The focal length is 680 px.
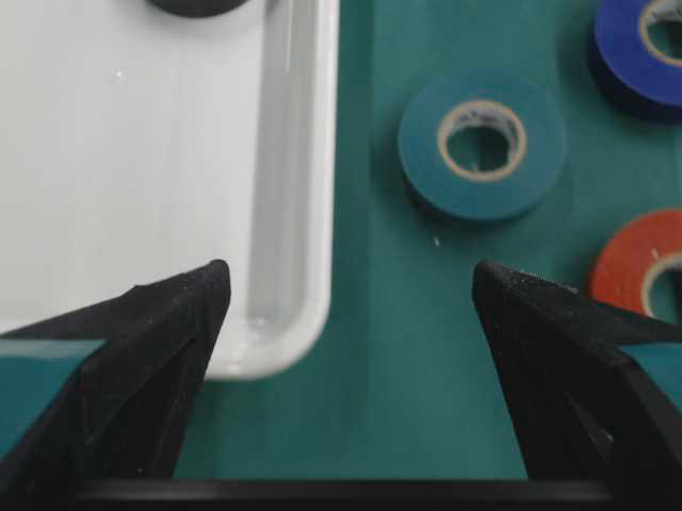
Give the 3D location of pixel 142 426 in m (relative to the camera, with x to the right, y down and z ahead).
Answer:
(-0.033, 0.031, 0.119)

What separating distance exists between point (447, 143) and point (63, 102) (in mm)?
185

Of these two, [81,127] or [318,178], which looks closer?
[318,178]

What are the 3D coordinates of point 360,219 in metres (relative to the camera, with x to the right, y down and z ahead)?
(0.013, -0.014, 0.302)

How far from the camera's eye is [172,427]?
12.7 centimetres

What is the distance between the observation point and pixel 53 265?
1.009 feet

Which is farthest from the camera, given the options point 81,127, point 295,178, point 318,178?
point 81,127

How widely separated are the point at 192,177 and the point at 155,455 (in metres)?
0.208

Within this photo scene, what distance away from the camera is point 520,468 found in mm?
271

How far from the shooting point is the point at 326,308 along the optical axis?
0.255 m

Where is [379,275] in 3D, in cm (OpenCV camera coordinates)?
(2.1, 1.1, 29.5)

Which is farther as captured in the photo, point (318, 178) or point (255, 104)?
point (255, 104)

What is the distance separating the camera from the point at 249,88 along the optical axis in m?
0.321

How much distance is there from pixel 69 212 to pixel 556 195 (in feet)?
0.724

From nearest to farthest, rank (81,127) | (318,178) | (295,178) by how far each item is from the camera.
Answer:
(318,178) → (295,178) → (81,127)

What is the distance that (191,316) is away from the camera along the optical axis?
124 millimetres

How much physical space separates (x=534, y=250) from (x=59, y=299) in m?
0.211

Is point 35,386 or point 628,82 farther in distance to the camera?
point 628,82

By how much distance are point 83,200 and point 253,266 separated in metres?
0.087

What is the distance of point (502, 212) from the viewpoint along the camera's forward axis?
0.280m

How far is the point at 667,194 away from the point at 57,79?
289 mm

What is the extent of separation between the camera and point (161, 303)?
0.112 metres

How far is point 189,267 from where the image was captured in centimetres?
30.2
